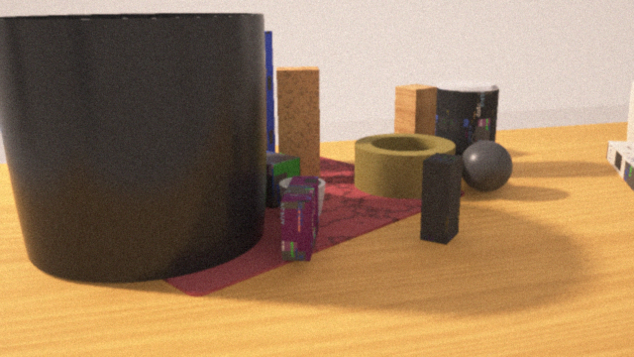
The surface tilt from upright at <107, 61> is 0°.
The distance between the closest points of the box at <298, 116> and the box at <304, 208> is 149 mm.
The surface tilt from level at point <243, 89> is 89°.
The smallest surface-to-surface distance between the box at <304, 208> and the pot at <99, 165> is 23 mm.
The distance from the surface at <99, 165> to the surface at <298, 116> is 299 mm.
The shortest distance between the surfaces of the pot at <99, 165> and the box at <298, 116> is 80 mm.
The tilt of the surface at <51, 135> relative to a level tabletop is 89°.
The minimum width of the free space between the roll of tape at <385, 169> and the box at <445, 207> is 84 mm.
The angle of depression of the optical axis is 16°.
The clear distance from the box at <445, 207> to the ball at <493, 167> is 106 mm.
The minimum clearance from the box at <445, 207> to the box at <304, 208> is 93 mm.
